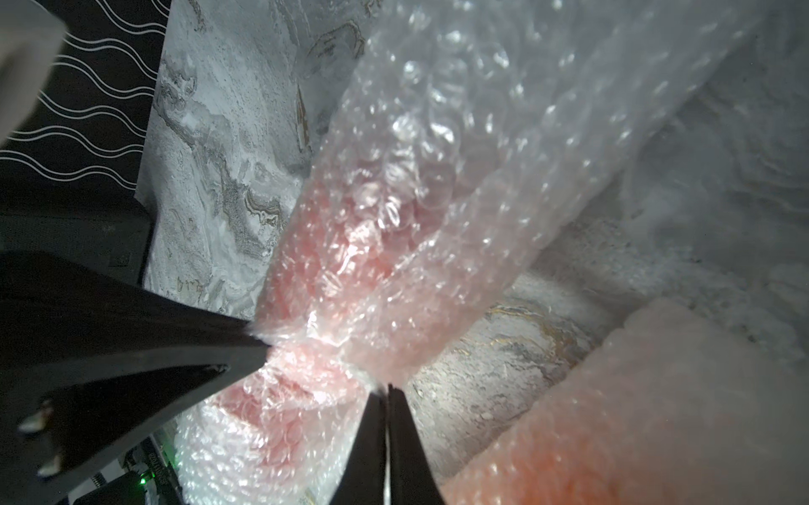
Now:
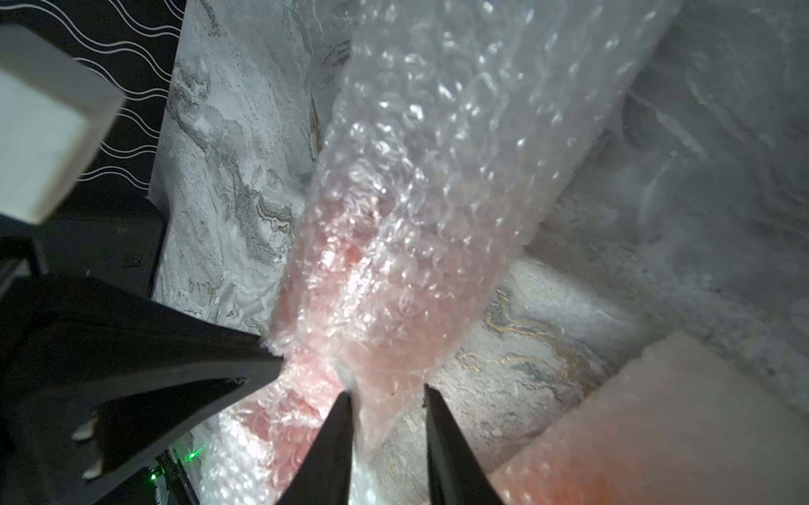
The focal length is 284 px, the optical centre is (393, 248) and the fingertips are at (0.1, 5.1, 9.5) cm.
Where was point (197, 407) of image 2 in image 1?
[173, 397]
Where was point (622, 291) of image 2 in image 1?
[606, 266]
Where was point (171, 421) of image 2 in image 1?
[143, 413]
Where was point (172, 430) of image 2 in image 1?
[144, 422]
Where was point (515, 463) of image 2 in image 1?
[503, 439]
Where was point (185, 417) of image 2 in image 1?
[159, 408]
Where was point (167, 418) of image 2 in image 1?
[139, 410]
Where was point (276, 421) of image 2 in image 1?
[267, 407]
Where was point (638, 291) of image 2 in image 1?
[622, 266]
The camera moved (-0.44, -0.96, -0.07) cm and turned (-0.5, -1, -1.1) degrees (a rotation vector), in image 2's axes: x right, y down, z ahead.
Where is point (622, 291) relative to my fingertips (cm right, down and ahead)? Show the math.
Same point in image 1: (606, 266)
Lens distortion: small
Corrected for the turn = (606, 266) rotated by (0.5, 1, 1.1) degrees = (613, 268)
Parallax in y = 268 − 291 = -23 px
Pixels from centre = 268 − 248 = 20 px
Depth = (focal length × move down − pixels from centre × move ahead) / parallax = (284 × (-0.96) − 20 × (-0.07)) / (-23) = (-272.64 − (-1.4)) / (-23) = -271.24 / (-23) = 11.8 cm
Right of the camera = (x − centre x) × depth / focal length = (622 − 393) × 11.8 / 284 = 9.5 cm
Down from the camera = (y − centre y) × depth / focal length = (291 − 248) × 11.8 / 284 = 1.8 cm
From the fingertips = (right, down, depth) − fingertips = (9.5, 1.8, 11.8) − (0.1, 5.1, 9.5) = (9.4, -3.3, 2.3) cm
Between the fingers? no
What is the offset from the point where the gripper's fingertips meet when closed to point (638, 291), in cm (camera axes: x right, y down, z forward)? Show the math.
Same point in image 1: (622, 266)
Lens distortion: small
Corrected for the turn = (622, 266) rotated by (0.5, 1, 1.1) degrees = (630, 268)
Parallax in y = 268 − 291 = -23 px
Pixels from centre = 268 − 248 = 20 px
Depth = (focal length × move down − pixels from centre × move ahead) / parallax = (284 × (-0.96) − 20 × (-0.07)) / (-23) = (-272.64 − (-1.4)) / (-23) = -271.24 / (-23) = 11.8 cm
Right of the camera = (x − centre x) × depth / focal length = (638 − 393) × 11.8 / 284 = 10.2 cm
Down from the camera = (y − centre y) × depth / focal length = (291 − 248) × 11.8 / 284 = 1.8 cm
From the fingertips = (right, down, depth) − fingertips = (10.2, 1.8, 11.8) − (0.1, 5.1, 9.5) = (10.1, -3.3, 2.3) cm
Between the fingers? no
